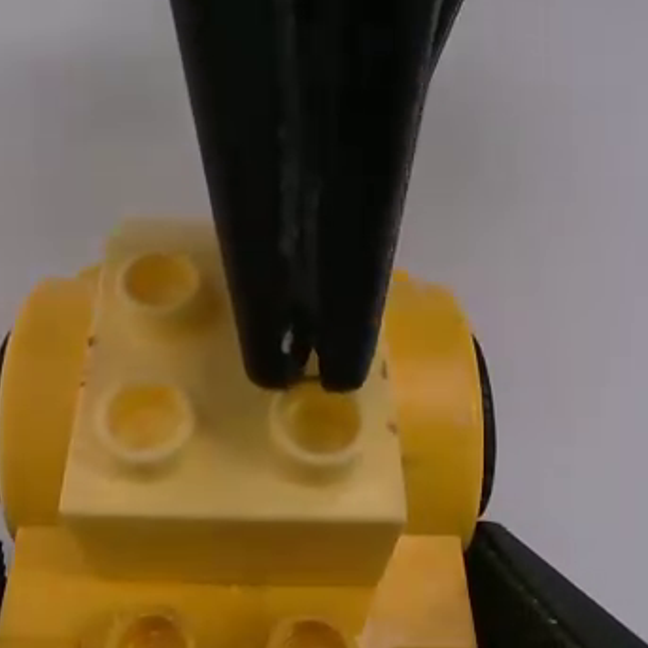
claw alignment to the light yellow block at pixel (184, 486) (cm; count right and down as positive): [-0.4, -2.9]
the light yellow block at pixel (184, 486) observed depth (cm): 6.7
